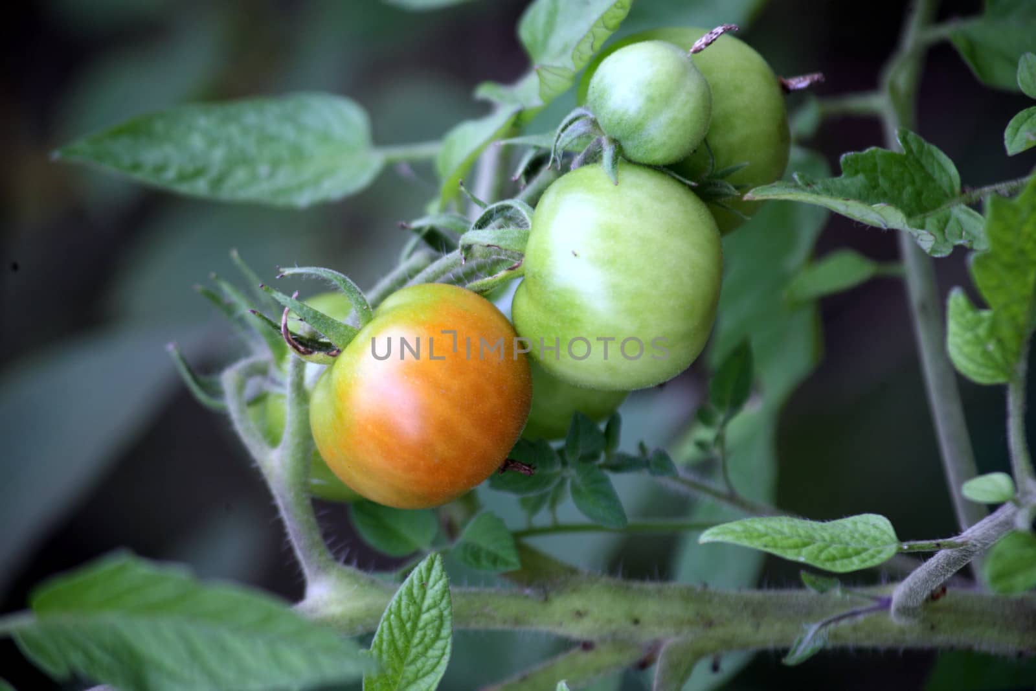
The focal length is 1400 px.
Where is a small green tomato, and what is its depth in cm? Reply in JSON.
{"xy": [651, 101], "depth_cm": 28.7}
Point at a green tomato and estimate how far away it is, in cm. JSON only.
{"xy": [618, 278], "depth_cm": 28.7}
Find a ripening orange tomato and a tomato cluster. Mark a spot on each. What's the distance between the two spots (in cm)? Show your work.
Ripening orange tomato: pixel (424, 398), depth ≈ 29.6 cm
Tomato cluster: pixel (571, 284), depth ≈ 29.0 cm
Gap in the image plane ≈ 3.9 cm
Depth gap = 29.6 - 29.0 = 0.6 cm
Total distance = sqrt(gap in the image plane^2 + depth gap^2) = sqrt(3.9^2 + 0.6^2) = 3.9 cm
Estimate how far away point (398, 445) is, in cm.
29.7
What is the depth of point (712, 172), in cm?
31.1
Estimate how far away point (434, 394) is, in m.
0.296
